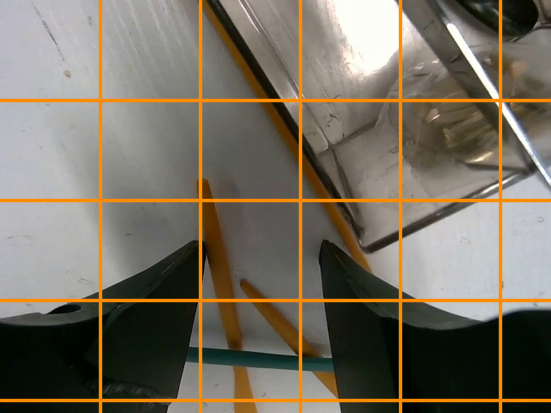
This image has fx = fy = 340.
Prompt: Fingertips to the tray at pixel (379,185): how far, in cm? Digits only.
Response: 7.5

